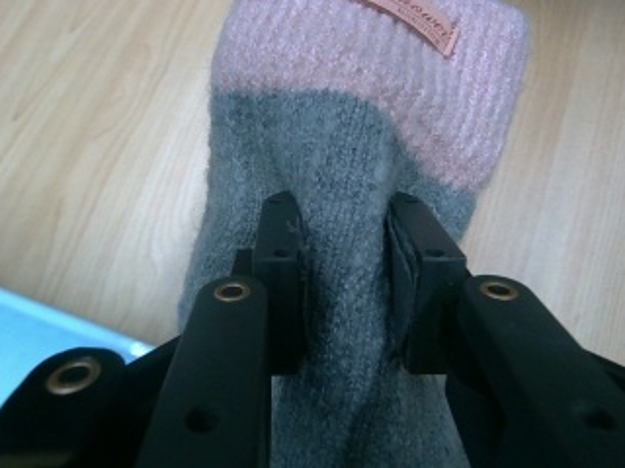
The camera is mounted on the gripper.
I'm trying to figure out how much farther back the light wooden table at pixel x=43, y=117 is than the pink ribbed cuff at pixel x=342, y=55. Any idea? about 18.0 centimetres
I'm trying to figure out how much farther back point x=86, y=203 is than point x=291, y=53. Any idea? about 15.4 centimetres
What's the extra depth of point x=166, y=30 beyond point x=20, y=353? about 5.9 centimetres
